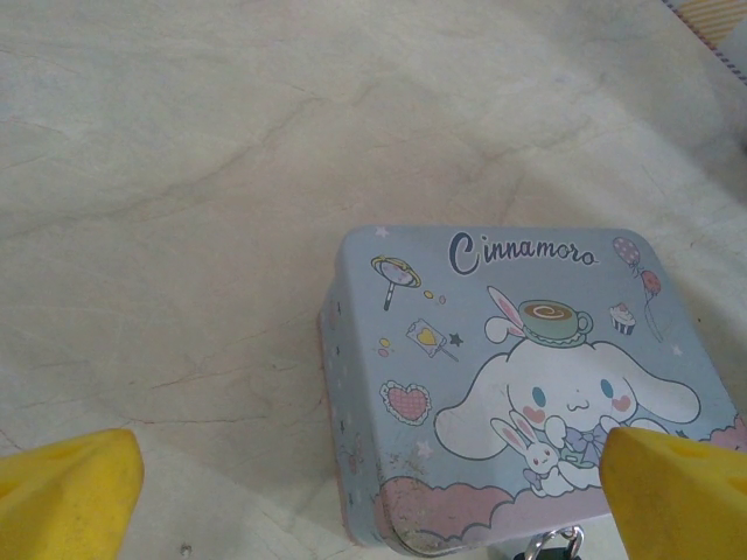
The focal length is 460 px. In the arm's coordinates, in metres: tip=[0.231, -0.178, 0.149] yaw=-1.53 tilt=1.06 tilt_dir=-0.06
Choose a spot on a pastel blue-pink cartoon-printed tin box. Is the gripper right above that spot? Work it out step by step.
Pastel blue-pink cartoon-printed tin box: pixel (488, 350)
Going straight down, the gripper lands at: (323, 525)
Offset right in the picture ≈ 0.057 m
Offset up in the picture ≈ 0.058 m
Picture right, in the arm's axes = (cos(yaw), sin(yaw)) = (cos(-1.53), sin(-1.53)) = (0.041, -0.999)
Picture up, in the arm's axes = (-sin(yaw), cos(yaw)) = (0.999, 0.041)
Move = offset right × picture right + offset up × picture up = 0.057 × (0.041, -0.999) + 0.058 × (0.999, 0.041) = (0.060, -0.055) m
Goal = tip + move = (0.231, -0.178) + (0.060, -0.055) = (0.291, -0.233) m
Distance to move = √(0.060² + (-0.055)²) = 0.081 m
Lined up (within 0.02 m)? 0.081 ≥ 0.02, so no
